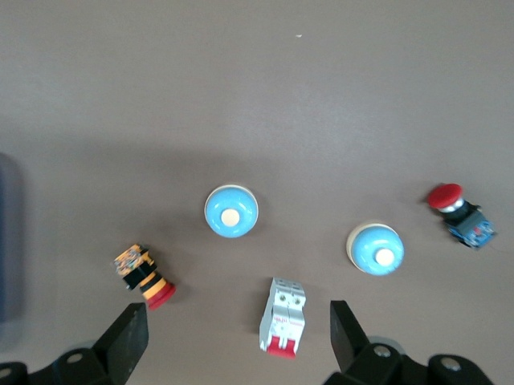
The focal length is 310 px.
Operator: After a quarter turn counterclockwise, is the white breaker below or above the red-capped button at pixel (445, 196)?
Robot: below
Operator: From the viewpoint of someone standing in front of the camera but facing away from the lens, on which side, left or right, does the white breaker sit relative to the red-capped button at pixel (445, 196)?
Robot: left
Operator: If you swept your eyes down from the top edge of the picture, which of the white breaker or the red-capped button at pixel (445, 196) would you come to first?
Robot: the red-capped button
